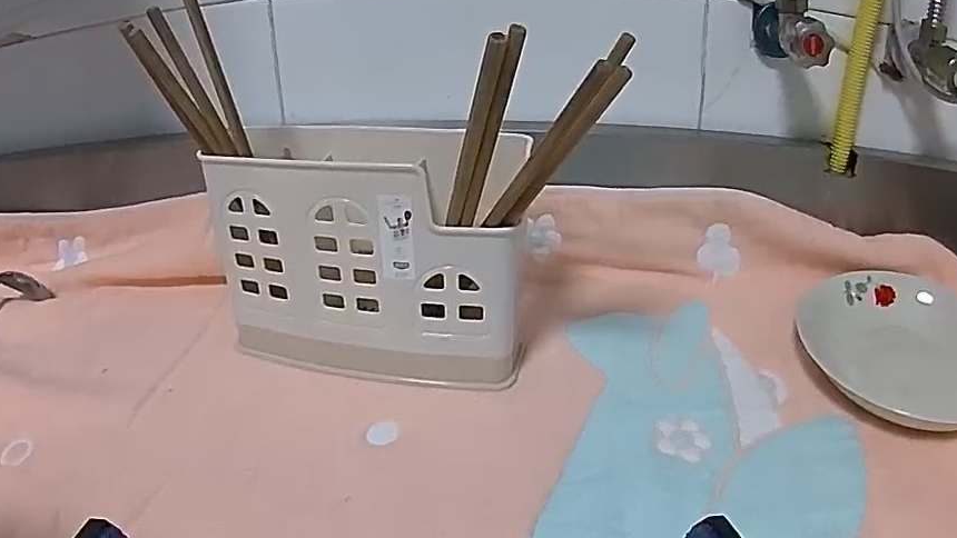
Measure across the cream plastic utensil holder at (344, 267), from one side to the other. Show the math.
Physical size: about 15.5 cm
Opposite edges: (355, 374), (363, 128)
Size in the image = sqrt((363 - 355)^2 + (374 - 128)^2) = 246 px
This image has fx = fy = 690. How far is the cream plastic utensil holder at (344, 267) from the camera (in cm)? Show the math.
Depth = focal length * physical size / size in the image = 690 * 15.5 / 246 = 43.5 cm
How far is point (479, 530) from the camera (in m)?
0.325
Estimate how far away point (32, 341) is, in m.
0.484
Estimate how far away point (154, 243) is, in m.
0.548
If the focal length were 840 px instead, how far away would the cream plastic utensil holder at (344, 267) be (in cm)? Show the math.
Depth = focal length * physical size / size in the image = 840 * 15.5 / 246 = 52.9 cm
